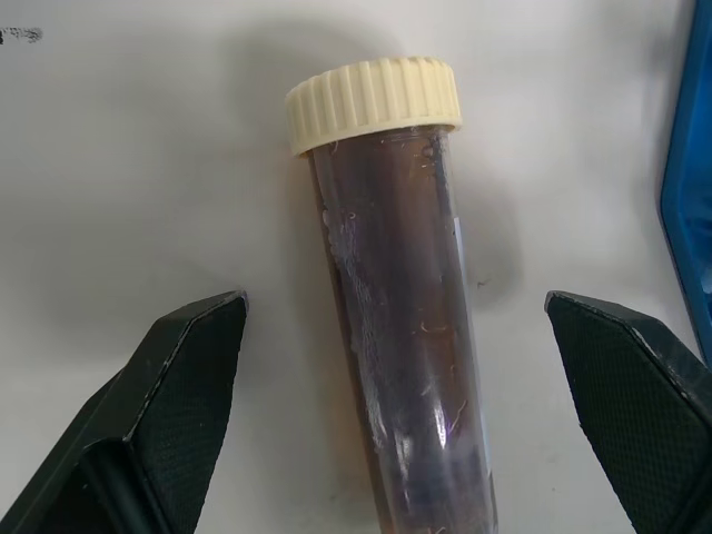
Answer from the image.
Distance from camera to the spot at column 467, row 277: does it exceed 50 mm?
Yes.

Which lies at the greater depth: the spot at column 119, row 470 or the spot at column 219, row 187?
The spot at column 219, row 187.

How far is the spot at column 445, row 462 from me, looking through this camera in millimetres?
89 mm.

For the log: distance between the spot at column 445, row 462 and the spot at column 467, row 277 in millimetres?
46 mm.

